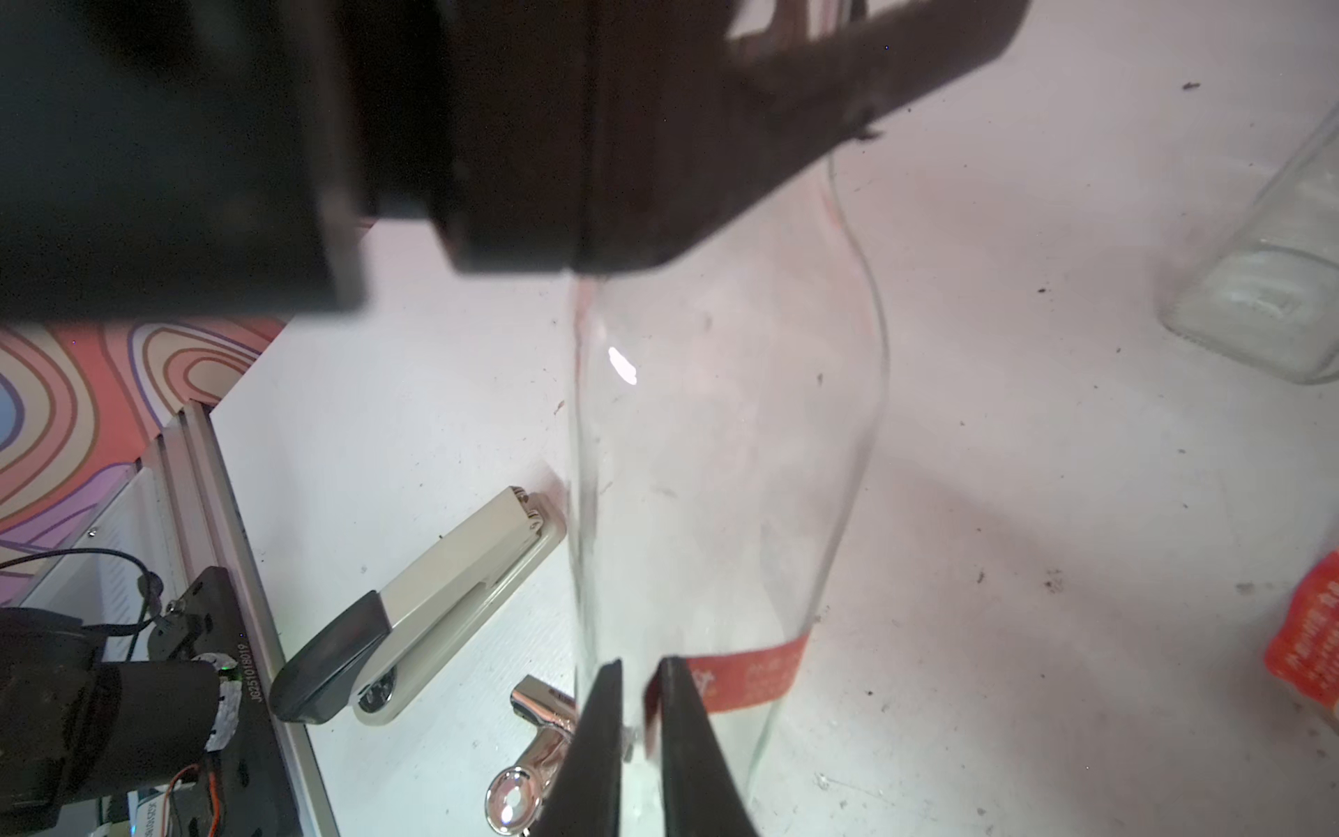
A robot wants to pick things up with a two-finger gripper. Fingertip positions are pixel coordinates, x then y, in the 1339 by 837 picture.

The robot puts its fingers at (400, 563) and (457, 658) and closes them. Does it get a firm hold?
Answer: Yes

